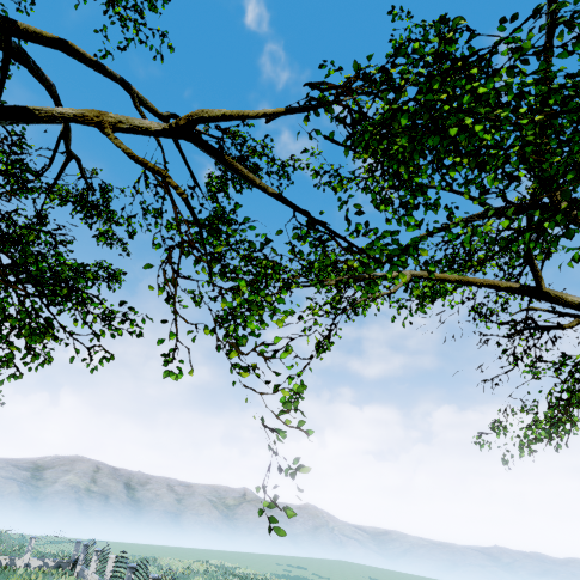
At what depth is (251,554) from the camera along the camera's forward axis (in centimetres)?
6613

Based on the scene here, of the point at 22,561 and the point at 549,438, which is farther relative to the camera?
the point at 22,561

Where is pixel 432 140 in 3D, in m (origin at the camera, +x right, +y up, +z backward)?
(2.29, 2.40, -6.71)

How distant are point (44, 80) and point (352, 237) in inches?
506

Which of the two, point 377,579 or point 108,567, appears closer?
point 108,567

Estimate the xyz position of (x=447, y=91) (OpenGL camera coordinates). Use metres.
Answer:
(3.32, 4.19, -8.90)

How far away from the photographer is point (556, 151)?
7196 millimetres

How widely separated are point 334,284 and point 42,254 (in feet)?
37.5

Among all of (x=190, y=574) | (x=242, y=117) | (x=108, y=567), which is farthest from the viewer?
(x=190, y=574)

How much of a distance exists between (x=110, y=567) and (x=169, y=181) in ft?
78.7

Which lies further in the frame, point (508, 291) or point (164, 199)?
point (508, 291)

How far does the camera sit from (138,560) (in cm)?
3405

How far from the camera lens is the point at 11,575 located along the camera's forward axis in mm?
20754

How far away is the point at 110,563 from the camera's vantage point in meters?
20.4

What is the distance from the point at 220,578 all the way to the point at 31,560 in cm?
1514

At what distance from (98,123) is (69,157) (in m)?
13.5

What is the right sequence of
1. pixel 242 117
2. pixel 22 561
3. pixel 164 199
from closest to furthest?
1. pixel 242 117
2. pixel 164 199
3. pixel 22 561

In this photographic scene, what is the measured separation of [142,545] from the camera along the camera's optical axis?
55.0m

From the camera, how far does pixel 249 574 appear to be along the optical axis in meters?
35.1

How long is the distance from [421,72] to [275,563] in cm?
6640

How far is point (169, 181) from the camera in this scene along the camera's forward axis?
23.3 feet

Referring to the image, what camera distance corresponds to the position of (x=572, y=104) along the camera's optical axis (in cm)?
731

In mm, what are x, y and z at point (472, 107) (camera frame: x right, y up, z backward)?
(2796, 2795, -6455)
